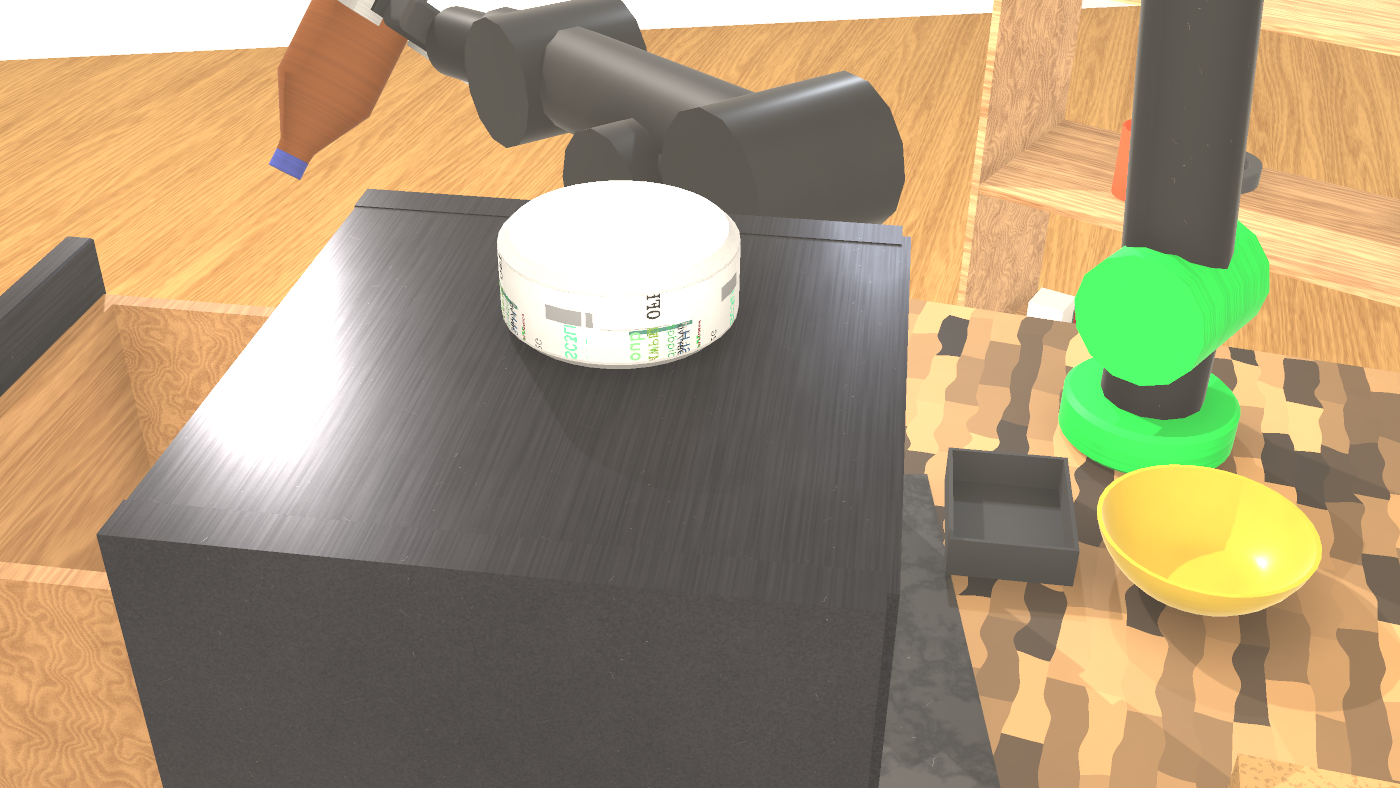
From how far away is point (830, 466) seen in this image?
1.478 ft

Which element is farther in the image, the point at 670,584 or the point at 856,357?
the point at 856,357

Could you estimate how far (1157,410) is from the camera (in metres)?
1.01

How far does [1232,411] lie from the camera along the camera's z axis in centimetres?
102.8

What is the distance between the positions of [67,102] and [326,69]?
2621 mm

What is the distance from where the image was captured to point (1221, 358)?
1158 millimetres

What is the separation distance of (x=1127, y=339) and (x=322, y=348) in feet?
2.08

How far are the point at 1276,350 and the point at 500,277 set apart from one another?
2375 mm

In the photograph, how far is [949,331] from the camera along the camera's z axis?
1.19 meters

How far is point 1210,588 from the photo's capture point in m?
0.91

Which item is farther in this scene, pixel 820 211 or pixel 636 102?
pixel 636 102

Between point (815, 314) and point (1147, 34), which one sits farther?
point (1147, 34)

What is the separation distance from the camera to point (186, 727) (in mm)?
456

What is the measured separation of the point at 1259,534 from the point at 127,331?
68.8 cm

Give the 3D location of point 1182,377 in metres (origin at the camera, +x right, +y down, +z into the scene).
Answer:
(0.330, -0.011, 1.001)

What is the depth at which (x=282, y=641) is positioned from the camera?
0.43 metres

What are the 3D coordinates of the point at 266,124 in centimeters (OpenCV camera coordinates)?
(-101.9, -63.3, 344.1)
